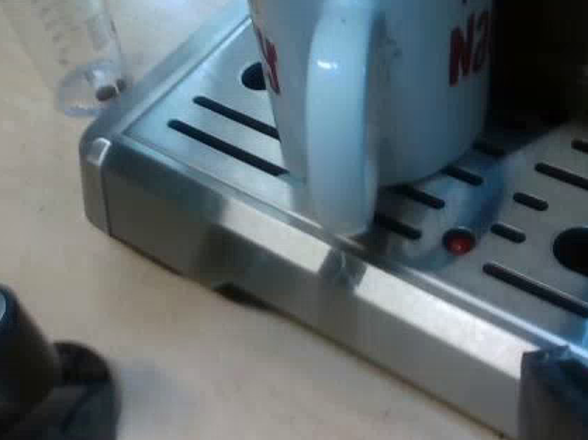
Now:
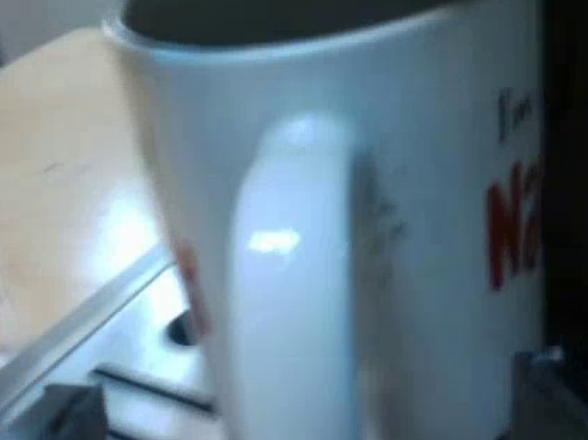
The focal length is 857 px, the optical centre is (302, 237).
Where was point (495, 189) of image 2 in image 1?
[457, 29]
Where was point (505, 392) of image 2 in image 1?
[453, 141]
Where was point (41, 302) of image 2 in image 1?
[129, 28]
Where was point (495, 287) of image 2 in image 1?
[452, 83]
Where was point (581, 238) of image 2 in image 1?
[529, 35]
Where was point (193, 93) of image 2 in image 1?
out of view
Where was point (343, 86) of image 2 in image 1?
out of view
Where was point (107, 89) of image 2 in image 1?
out of view
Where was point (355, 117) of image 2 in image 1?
out of view
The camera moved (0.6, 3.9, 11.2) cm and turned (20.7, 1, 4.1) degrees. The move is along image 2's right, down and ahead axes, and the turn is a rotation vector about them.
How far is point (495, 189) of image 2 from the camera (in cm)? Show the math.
Match in image 1: (457, 29)
Lens distortion: small
Without the rotation = (457, 29) rotated by (-20.7, -1, -4.1) degrees = (434, 333)
Parallax in y = 333 - 189 = 144 px
Pixels from centre = 333 - 237 = 96 px
Depth = (focal length · move down - pixels from centre · move ahead) / parallax = (857 · 3.9 - 96 · 11.2) / 144 = (3342.3 - 1075.2) / 144 = 2267.1 / 144 = 15.7 cm
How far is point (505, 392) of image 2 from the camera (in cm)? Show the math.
Match in image 1: (453, 141)
Lens distortion: small
Without the rotation = (453, 141) rotated by (-20.7, -1, -4.1) degrees = (445, 445)
Parallax in x = 445 - 505 = -60 px
Pixels from centre = 445 - 302 = 143 px
Depth = (focal length · move right - pixels from centre · move ahead) / parallax = (857 · 0.6 - 143 · 11.2) / (-60) = (514.2 - 1601.6) / (-60) = -1087.4 / (-60) = 18.1 cm
